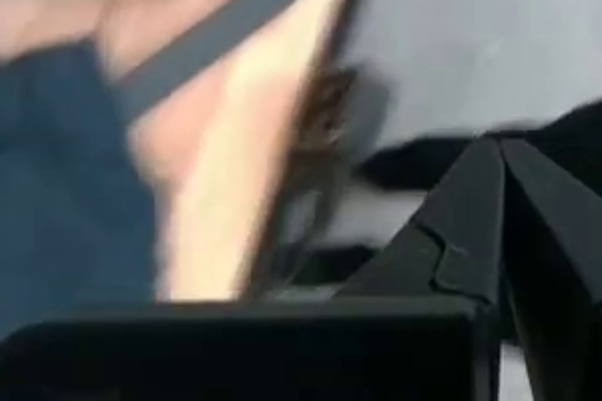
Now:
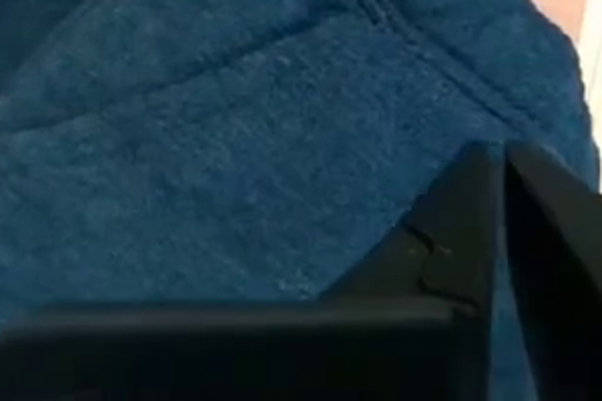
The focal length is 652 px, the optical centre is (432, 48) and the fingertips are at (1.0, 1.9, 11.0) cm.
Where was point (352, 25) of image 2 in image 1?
[20, 154]
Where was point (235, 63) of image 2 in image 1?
out of view
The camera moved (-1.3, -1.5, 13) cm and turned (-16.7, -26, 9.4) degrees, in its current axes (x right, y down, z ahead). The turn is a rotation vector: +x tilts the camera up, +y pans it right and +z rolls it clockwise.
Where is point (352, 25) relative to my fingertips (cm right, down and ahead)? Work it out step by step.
In image 1: (20, 154)
Lens distortion: too large to triangulate
Depth by eye ≈ 15.9 cm
Right of the camera = (x - centre x) · depth / focal length = (352 - 432) · 15.9 / 652 = -2.0 cm
Down from the camera = (y - centre y) · depth / focal length = (25 - 48) · 15.9 / 652 = -0.6 cm
Offset = (right, down, depth) - fingertips = (-2.0, -0.6, 15.9) - (1.0, 1.9, 11.0) = (-3.0, -2.5, 4.9) cm
If I closed now, would that point be between the fingertips? no
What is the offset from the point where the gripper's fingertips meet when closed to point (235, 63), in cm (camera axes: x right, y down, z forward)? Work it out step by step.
In image 1: out of view, so can't triangulate
Depth by eye ≈ 15.7 cm
Right of the camera = (x - centre x) · depth / focal length = (235 - 432) · 15.7 / 652 = -4.7 cm
Down from the camera = (y - centre y) · depth / focal length = (63 - 48) · 15.7 / 652 = 0.4 cm
Offset = (right, down, depth) - fingertips = (-4.7, 0.4, 15.7) - (1.0, 1.9, 11.0) = (-5.7, -1.5, 4.7) cm
If I closed now, would that point be between the fingertips? no
